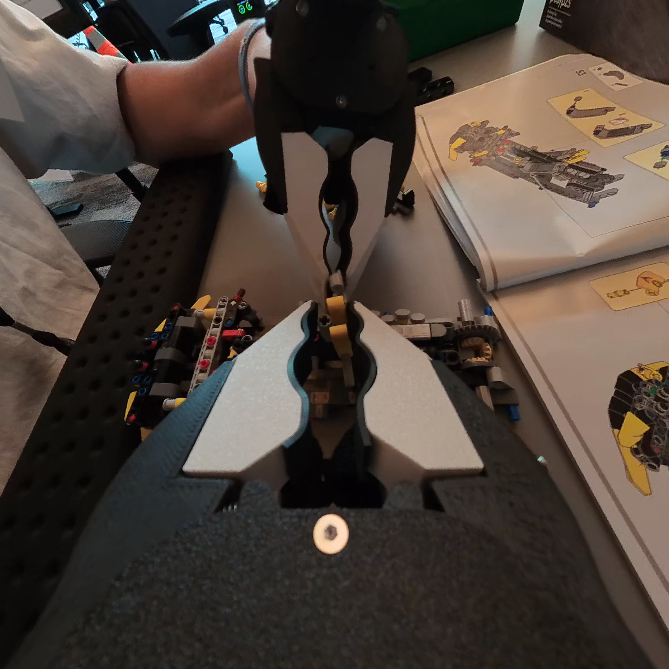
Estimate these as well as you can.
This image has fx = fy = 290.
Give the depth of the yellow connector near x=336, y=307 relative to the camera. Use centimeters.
13.7 cm.

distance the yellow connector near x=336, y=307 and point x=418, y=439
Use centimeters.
7.9 cm.

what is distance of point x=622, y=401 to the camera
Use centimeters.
14.6 cm.

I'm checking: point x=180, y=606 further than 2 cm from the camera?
Yes.

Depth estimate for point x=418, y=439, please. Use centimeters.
7.0 cm.

